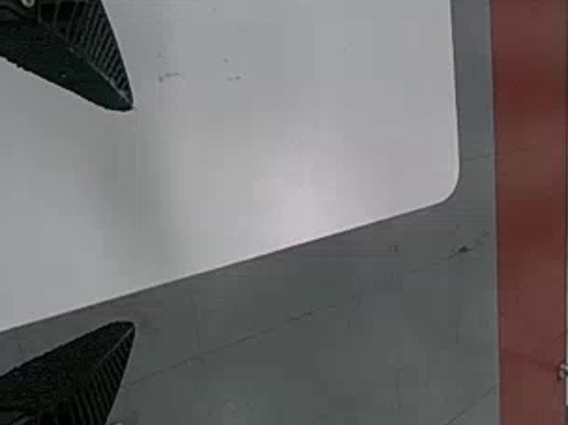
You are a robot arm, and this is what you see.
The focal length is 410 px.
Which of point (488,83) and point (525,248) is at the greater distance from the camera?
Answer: Point (525,248).
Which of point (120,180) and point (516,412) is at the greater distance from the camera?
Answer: Point (516,412).
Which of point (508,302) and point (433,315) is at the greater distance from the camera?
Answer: Point (508,302).
